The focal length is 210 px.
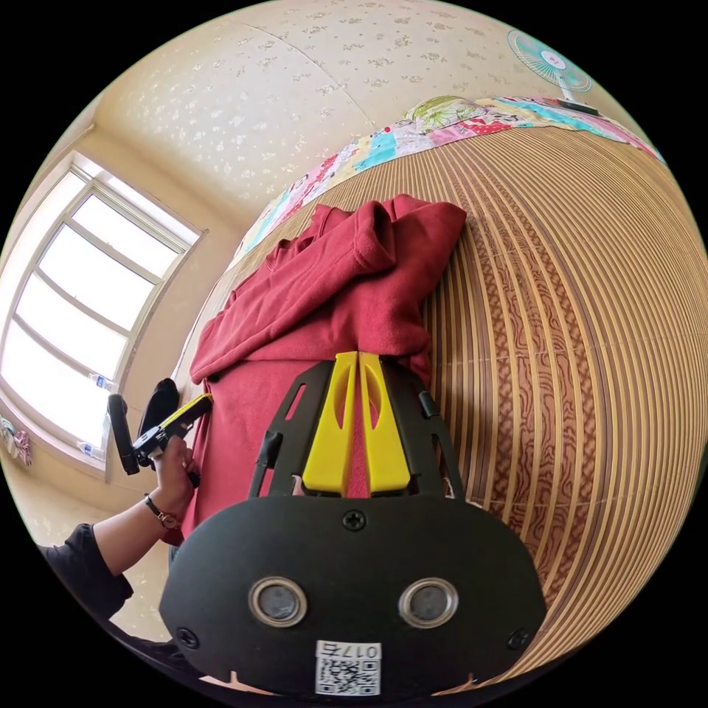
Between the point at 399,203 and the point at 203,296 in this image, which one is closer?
the point at 399,203

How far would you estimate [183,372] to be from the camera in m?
0.722

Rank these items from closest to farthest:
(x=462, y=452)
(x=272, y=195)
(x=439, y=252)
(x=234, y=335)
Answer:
(x=462, y=452), (x=439, y=252), (x=234, y=335), (x=272, y=195)

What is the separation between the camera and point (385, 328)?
152mm

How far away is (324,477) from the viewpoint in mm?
63

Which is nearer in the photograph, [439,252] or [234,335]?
[439,252]

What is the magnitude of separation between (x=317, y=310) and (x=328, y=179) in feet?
2.621

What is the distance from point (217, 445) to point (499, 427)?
1.228ft

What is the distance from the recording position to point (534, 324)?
0.401 feet

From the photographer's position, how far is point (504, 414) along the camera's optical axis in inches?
4.67

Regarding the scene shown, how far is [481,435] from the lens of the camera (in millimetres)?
123

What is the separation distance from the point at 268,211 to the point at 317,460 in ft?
5.650

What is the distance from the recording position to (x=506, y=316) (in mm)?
139

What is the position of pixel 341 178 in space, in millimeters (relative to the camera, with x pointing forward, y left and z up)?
(557, 50, 640)

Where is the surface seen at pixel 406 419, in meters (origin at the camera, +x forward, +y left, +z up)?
(0.081, -0.021, -0.024)

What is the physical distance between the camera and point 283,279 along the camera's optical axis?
305 millimetres

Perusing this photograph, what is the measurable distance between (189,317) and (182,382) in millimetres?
1036

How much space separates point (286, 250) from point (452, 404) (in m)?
0.461

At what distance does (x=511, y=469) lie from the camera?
0.101 meters

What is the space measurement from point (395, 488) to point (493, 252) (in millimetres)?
221

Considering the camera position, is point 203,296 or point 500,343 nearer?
point 500,343

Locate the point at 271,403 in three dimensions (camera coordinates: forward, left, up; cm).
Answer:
(24.4, 10.5, -5.2)

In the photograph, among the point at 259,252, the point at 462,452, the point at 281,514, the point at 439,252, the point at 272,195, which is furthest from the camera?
the point at 272,195
